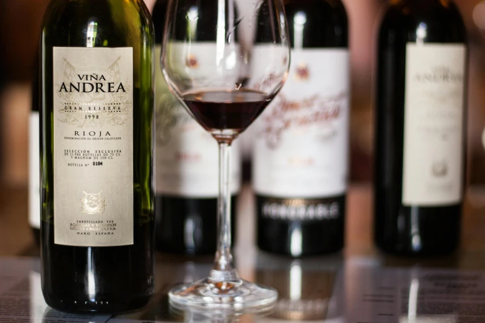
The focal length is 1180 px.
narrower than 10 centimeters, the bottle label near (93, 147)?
Yes
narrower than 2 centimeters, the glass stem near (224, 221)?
Yes
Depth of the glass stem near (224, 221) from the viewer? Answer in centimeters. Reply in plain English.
It's about 80.5 centimeters away.
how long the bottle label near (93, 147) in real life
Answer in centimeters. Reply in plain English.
Estimated 12.5 centimeters.
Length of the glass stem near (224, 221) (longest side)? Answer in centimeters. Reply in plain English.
I make the glass stem near (224, 221) about 9.6 centimeters.
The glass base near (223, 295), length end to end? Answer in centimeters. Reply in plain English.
About 7.3 centimeters, I think.
